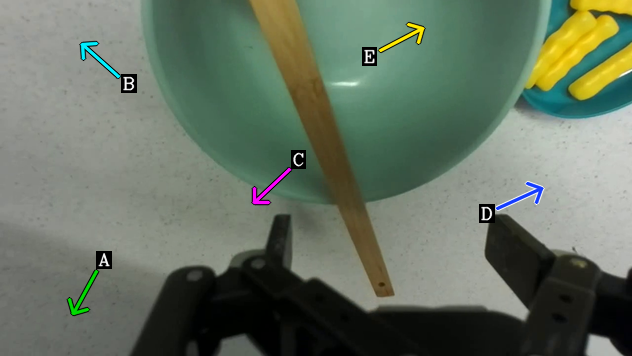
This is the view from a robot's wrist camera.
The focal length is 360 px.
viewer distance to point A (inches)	15.8
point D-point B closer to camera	point B
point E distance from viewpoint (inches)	8.2
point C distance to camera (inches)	12.4
